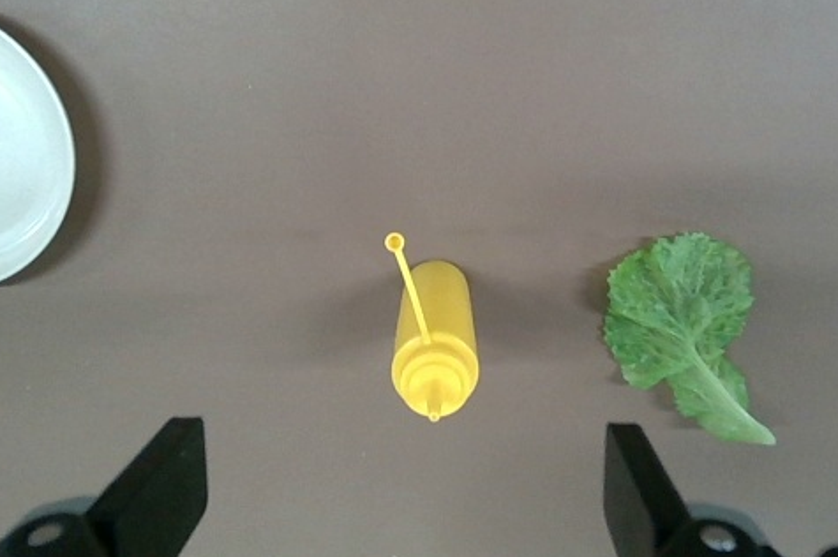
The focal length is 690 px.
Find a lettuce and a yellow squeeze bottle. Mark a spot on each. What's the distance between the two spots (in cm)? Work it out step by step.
Lettuce: at (681, 300), depth ≈ 49.5 cm
Yellow squeeze bottle: at (434, 358), depth ≈ 36.2 cm
Gap in the image plane ≈ 17.5 cm
Depth gap = 49.5 - 36.2 = 13.3 cm
Distance = √(gap in the image plane² + depth gap²) = √(17.5² + 13.3²) = 22.0 cm
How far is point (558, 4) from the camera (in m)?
0.468
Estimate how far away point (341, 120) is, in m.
0.479
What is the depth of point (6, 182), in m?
0.473
